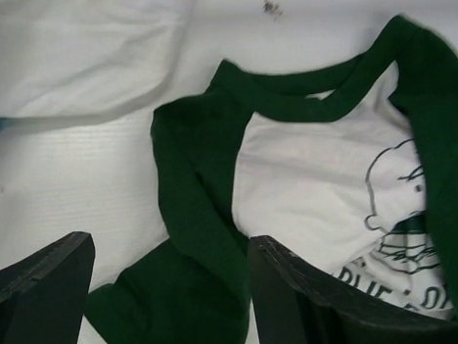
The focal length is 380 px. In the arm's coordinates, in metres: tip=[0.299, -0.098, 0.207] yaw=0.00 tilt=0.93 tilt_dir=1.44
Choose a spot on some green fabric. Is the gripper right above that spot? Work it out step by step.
Green fabric: pixel (172, 317)
Going straight down, the gripper lands at: (138, 225)
Offset right in the image ≈ 0.027 m
Offset up in the image ≈ -0.075 m
Image right, in the arm's axes = (cos(yaw), sin(yaw)) = (cos(0.00), sin(0.00)) = (1.000, 0.000)
Image up, in the arm's axes = (-sin(yaw), cos(yaw)) = (0.000, 1.000)
Move = offset right × image right + offset up × image up = 0.027 × (1.000, 0.000) + (-0.075) × (0.000, 1.000) = (0.027, -0.075) m
Target = tip + move = (0.299, -0.098) + (0.027, -0.075) = (0.326, -0.173) m
Distance to move = √(0.027² + (-0.075)²) = 0.080 m
Lined up (within 0.02 m)? 0.080 ≥ 0.02, so no
